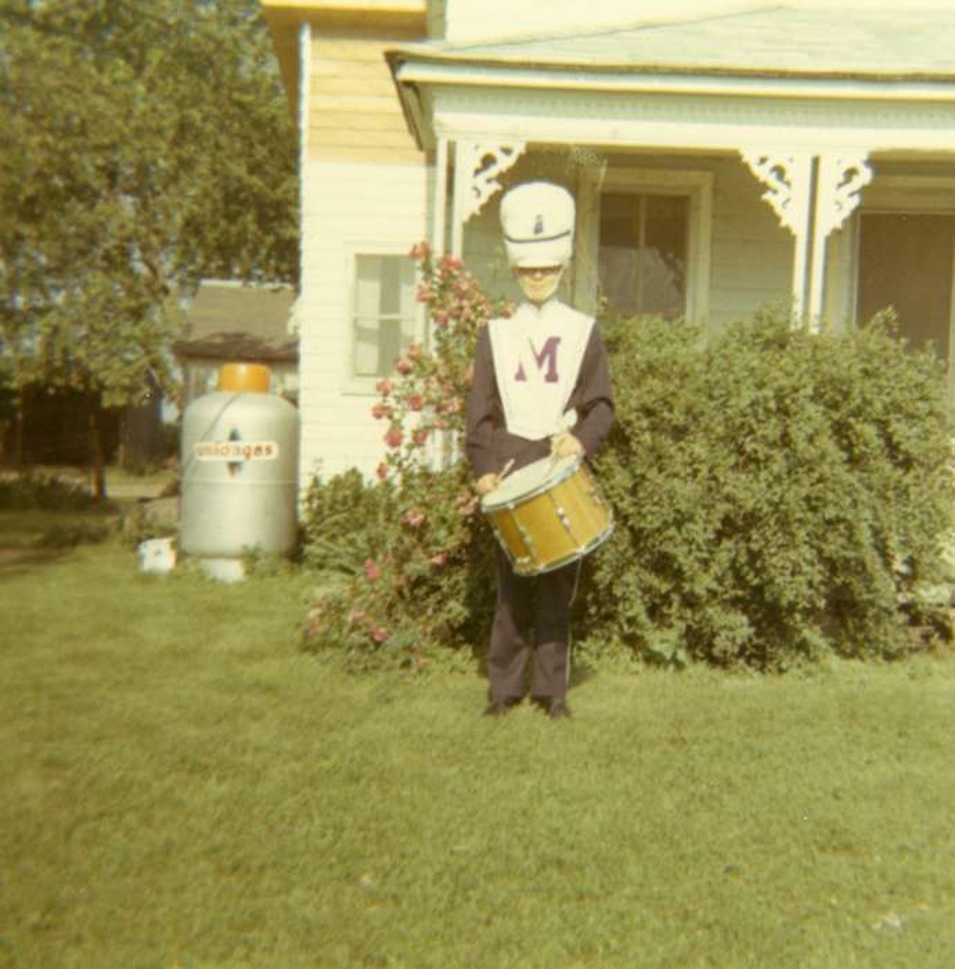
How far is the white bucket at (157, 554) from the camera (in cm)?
938.3
